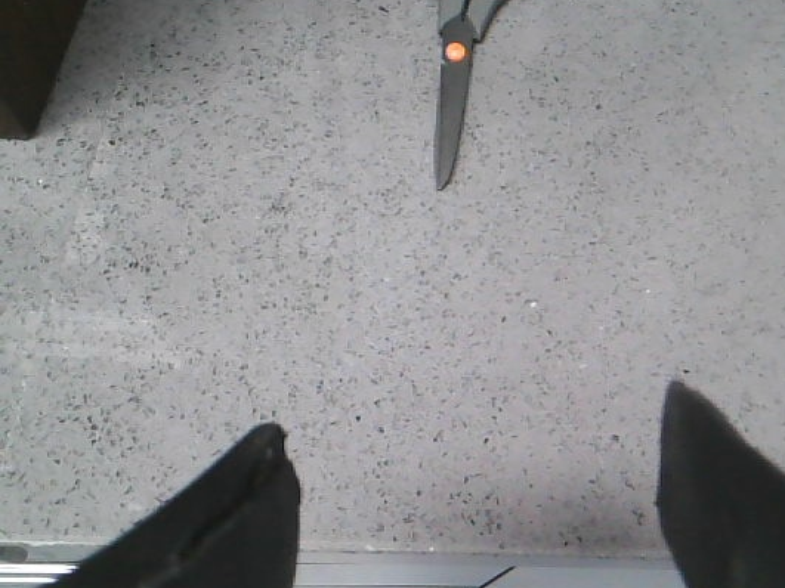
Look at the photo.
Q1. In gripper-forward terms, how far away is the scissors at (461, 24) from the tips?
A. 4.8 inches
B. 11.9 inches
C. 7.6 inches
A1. B. 11.9 inches

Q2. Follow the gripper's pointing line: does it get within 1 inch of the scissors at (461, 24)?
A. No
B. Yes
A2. A. No

